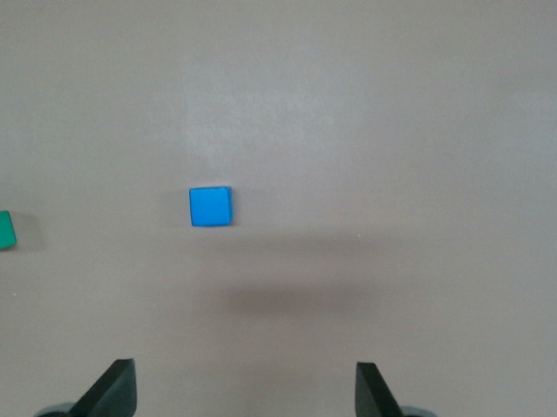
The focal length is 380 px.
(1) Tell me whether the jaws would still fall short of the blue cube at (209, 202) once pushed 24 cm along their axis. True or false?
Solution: True.
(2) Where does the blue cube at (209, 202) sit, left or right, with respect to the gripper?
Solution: Left.
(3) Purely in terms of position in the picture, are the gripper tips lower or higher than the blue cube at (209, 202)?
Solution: Lower.
